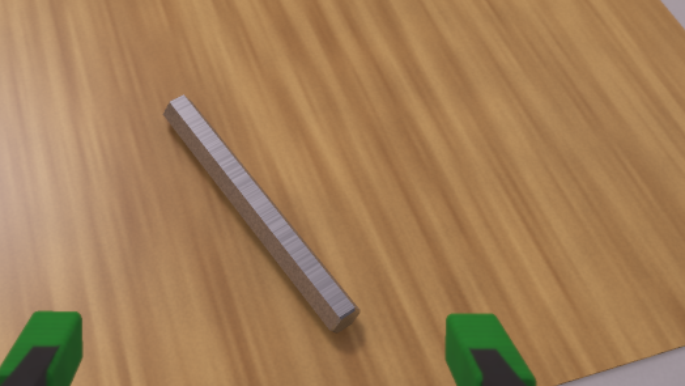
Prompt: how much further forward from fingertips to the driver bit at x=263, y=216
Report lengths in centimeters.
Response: About 7.6cm

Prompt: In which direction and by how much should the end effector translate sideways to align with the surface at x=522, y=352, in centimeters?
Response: Right by 5.8cm

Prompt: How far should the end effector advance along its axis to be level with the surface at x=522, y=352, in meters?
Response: About 0.062m

